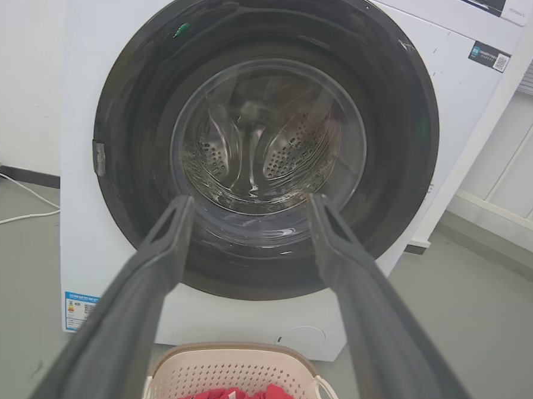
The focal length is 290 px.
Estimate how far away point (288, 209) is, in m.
0.55
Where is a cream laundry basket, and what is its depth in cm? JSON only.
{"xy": [198, 367], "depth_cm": 52.6}
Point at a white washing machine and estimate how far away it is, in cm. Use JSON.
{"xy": [265, 90], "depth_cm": 43.4}
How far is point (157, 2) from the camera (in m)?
0.36
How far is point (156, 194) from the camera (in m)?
0.46
